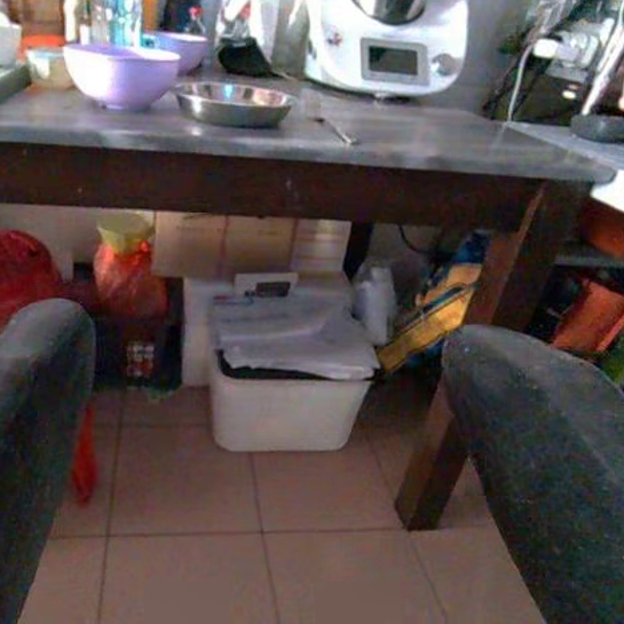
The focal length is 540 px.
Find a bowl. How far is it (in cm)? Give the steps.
Location: (120, 76)
Opposite edges: (69, 74), (174, 81)
Size in the image = √((174 - 69)² + (81 - 74)²) = 105 px
True size ≈ 12.2 cm
Distance = focal length · true size / size in the image = 540 · 12.2 / 105 = 62.7 cm
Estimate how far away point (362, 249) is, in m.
1.34
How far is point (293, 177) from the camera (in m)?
0.62
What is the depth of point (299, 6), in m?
1.09
